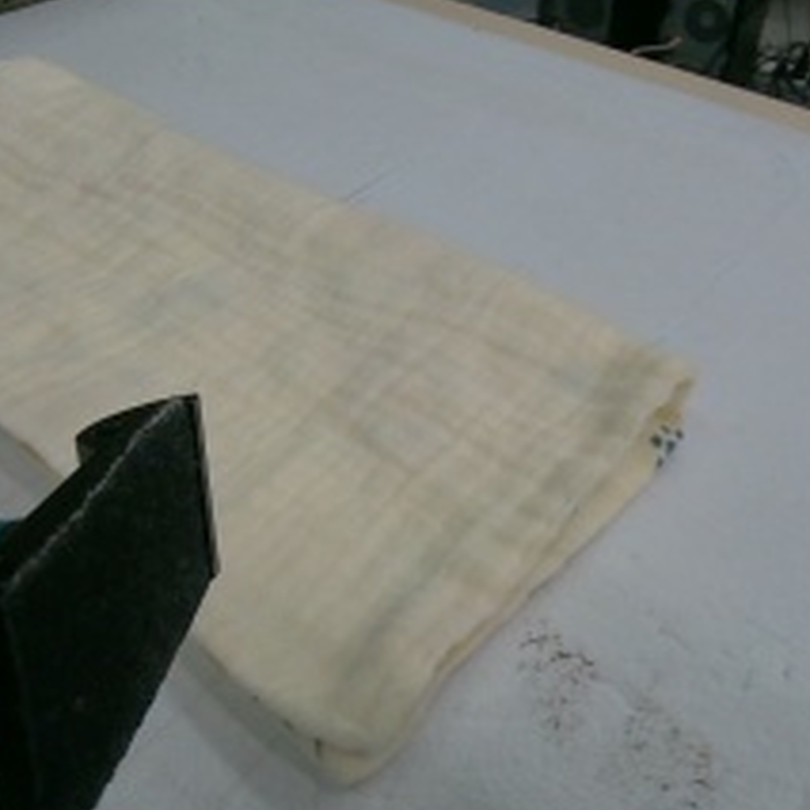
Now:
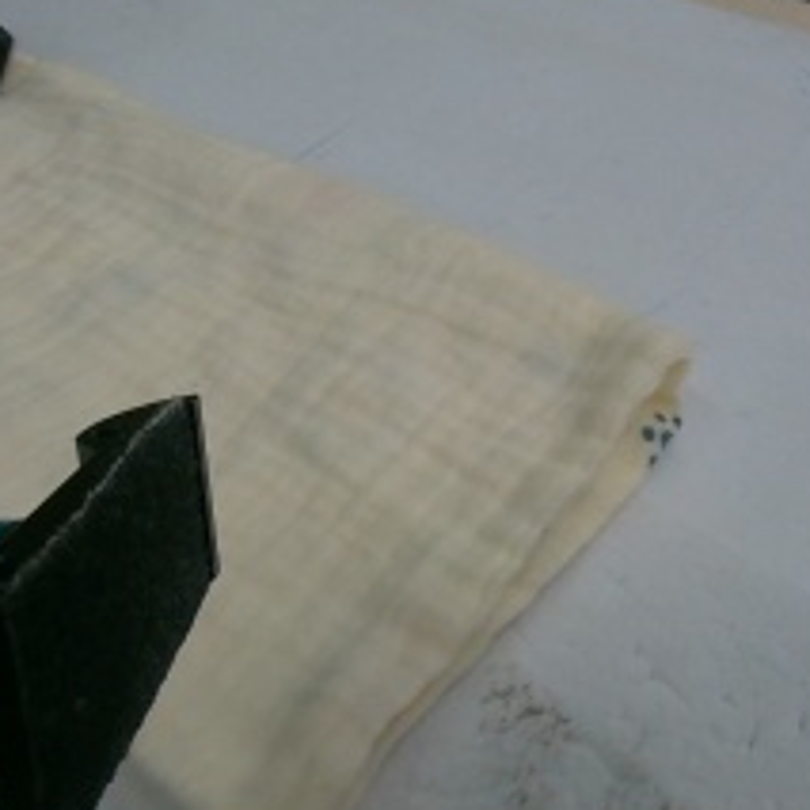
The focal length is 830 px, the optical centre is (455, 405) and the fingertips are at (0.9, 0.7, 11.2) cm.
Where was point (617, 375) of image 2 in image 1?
[635, 388]
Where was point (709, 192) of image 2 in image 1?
[702, 249]
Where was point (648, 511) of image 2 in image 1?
[656, 503]
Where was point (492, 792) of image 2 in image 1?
[531, 717]
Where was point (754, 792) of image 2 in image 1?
[748, 723]
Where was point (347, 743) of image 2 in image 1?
[417, 663]
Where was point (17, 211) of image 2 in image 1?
[92, 225]
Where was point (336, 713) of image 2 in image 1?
[406, 640]
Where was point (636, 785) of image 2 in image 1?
[651, 714]
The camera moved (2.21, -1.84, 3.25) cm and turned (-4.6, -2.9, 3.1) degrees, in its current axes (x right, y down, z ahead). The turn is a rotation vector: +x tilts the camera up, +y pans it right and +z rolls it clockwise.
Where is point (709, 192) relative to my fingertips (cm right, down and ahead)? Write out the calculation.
Same point in image 1: (702, 249)
Lens distortion: small
With the camera's turn undone = (702, 249) rotated by (4.6, 2.9, -3.1) degrees = (743, 161)
Disparity in x = 743 − 709 = 34 px
Pixels from centre = 743 − 455 = 288 px
Depth = (focal length × move right − pixels from centre × move ahead) / disparity = (830 × 2.21 − 288 × 3.25) / 34 = (1834.3 − 936) / 34 = 898.3 / 34 = 26.4 cm
Right of the camera = (x − centre x) × depth / focal length = (709 − 455) × 26.4 / 830 = 8.1 cm
Down from the camera = (y − centre y) × depth / focal length = (192 − 405) × 26.4 / 830 = -6.8 cm
Offset = (right, down, depth) − fingertips = (8.1, -6.8, 26.4) − (0.9, 0.7, 11.2) = (7.2, -7.5, 15.2) cm
Would the fingertips close on that exact spot? no
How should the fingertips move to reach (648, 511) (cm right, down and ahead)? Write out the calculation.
Same point in image 1: (656, 503)
Lens distortion: small
With the camera's turn undone = (656, 503) rotated by (4.6, 2.9, -3.1) degrees = (703, 425)
Disparity in y = 425 − 511 = -86 px
Pixels from centre = 425 − 405 = 20 px
Depth = (focal length × move down − pixels from centre × move ahead) / disparity = (830 × (-1.84) − 20 × 3.25) / (-86) = (-1527.2 − 65) / (-86) = -1592.2 / (-86) = 18.5 cm
Right of the camera = (x − centre x) × depth / focal length = (648 − 455) × 18.5 / 830 = 4.3 cm
Down from the camera = (y − centre y) × depth / focal length = (511 − 405) × 18.5 / 830 = 2.4 cm
Offset = (right, down, depth) − fingertips = (4.3, 2.4, 18.5) − (0.9, 0.7, 11.2) = (3.4, 1.7, 7.3) cm
Would the fingertips close on that exact spot? no
